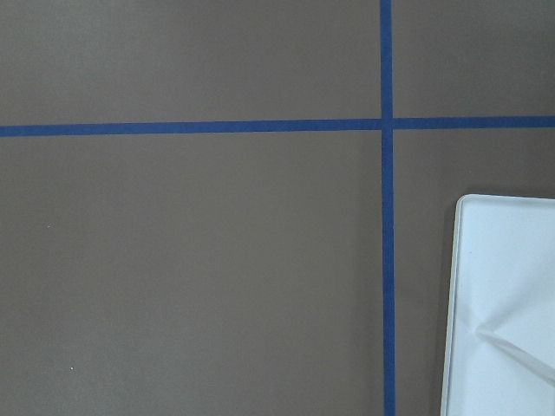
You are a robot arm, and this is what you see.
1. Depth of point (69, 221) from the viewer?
The depth is 14.5 inches.
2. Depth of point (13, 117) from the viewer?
The depth is 14.6 inches.
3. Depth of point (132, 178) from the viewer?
The depth is 14.4 inches.
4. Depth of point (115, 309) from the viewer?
The depth is 14.5 inches.
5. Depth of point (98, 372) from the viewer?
The depth is 14.5 inches.
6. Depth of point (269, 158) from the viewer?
The depth is 14.2 inches.
